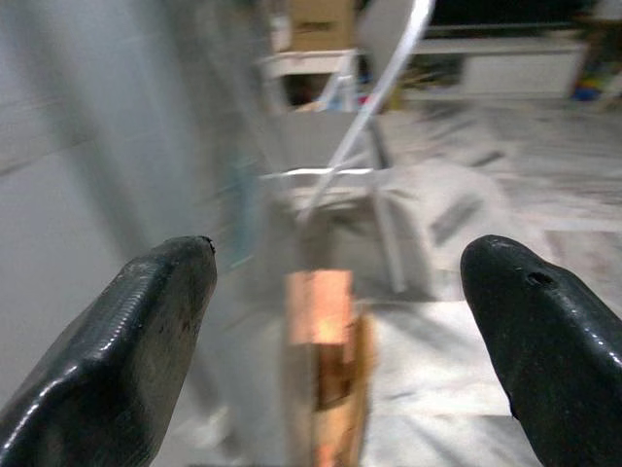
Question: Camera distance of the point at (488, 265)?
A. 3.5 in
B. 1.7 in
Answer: A.

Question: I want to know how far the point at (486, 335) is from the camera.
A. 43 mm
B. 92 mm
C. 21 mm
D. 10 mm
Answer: B.

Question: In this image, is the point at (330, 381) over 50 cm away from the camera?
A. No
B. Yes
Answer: B.

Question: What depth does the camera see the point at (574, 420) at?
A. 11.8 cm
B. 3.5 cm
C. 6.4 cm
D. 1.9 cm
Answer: C.

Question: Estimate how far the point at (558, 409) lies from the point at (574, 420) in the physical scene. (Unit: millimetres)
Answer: 3 mm

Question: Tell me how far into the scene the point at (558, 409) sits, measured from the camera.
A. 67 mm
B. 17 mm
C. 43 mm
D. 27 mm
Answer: A.

